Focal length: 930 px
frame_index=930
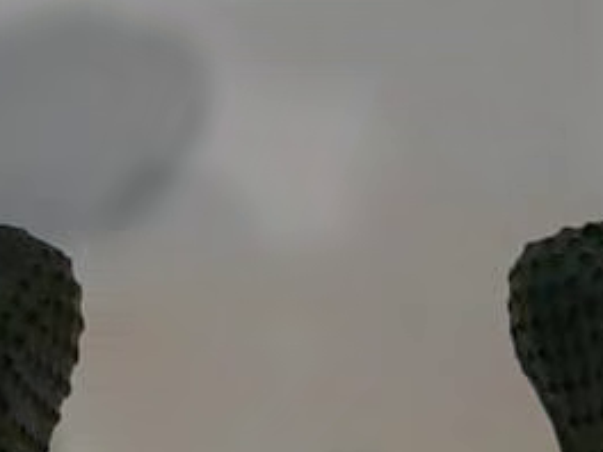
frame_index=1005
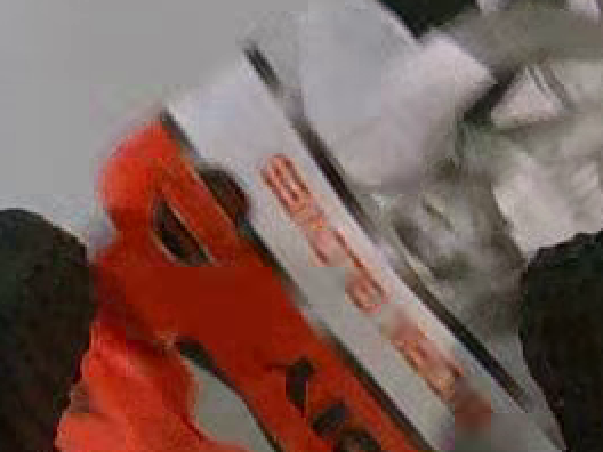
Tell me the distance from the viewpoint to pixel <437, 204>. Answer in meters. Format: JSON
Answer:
{"result_m": 0.117}
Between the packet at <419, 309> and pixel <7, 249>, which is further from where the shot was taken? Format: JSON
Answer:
{"result": "packet at <419, 309>"}
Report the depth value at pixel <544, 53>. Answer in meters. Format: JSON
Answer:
{"result_m": 0.124}
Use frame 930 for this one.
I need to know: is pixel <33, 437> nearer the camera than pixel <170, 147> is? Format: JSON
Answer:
{"result": true}
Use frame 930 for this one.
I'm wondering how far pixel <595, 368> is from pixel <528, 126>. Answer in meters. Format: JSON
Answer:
{"result_m": 0.105}
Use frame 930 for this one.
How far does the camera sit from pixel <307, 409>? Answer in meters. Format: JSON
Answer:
{"result_m": 0.155}
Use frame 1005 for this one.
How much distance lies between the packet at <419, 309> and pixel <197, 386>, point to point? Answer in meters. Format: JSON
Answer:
{"result_m": 0.028}
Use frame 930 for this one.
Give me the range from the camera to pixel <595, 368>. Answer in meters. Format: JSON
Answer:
{"result_m": 0.088}
